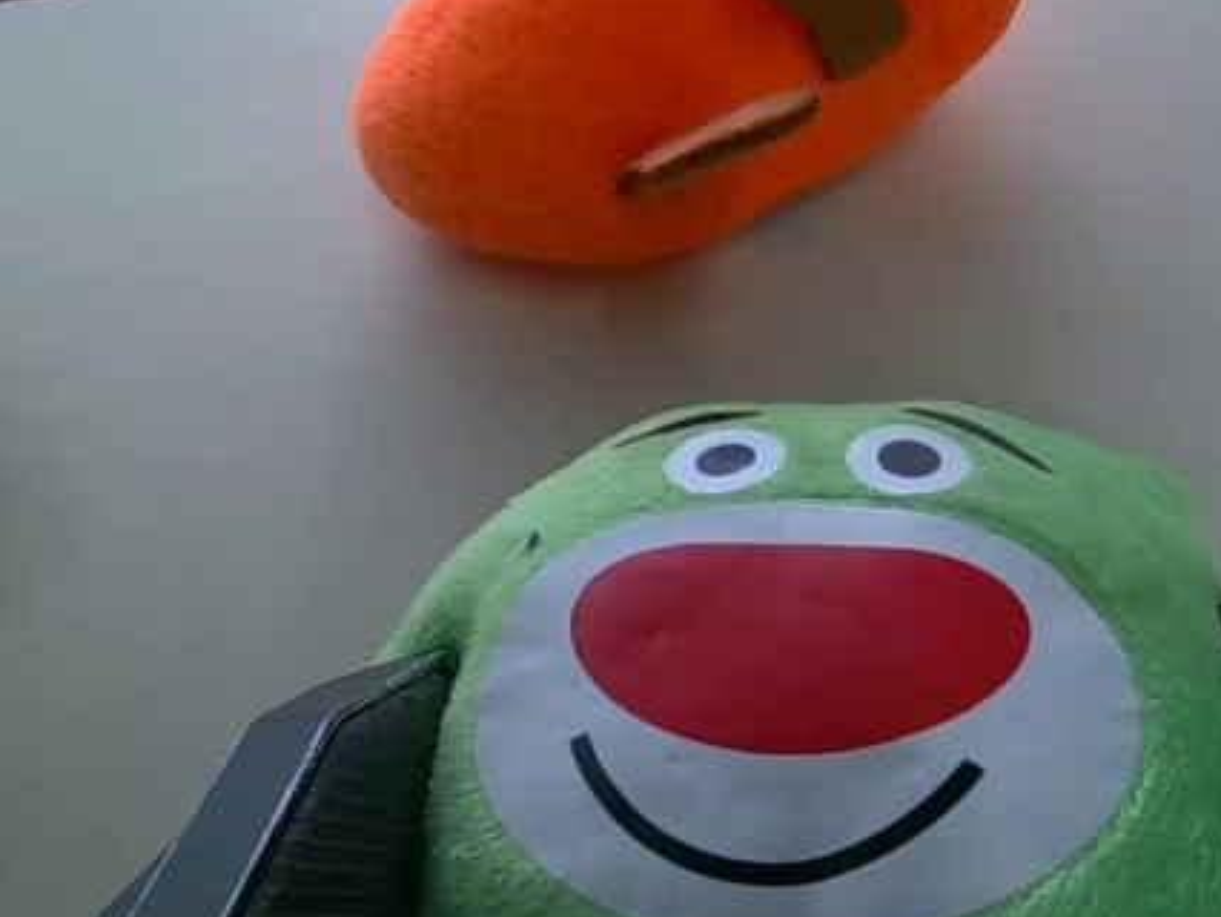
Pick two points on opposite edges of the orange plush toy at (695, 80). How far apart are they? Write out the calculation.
Actual size ≈ 8.6 cm
Endpoints: (365, 80), (953, 80)
Apparent size = 953 - 365 = 588 px
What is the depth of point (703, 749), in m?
0.083
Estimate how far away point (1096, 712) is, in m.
0.083
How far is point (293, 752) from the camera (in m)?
0.074
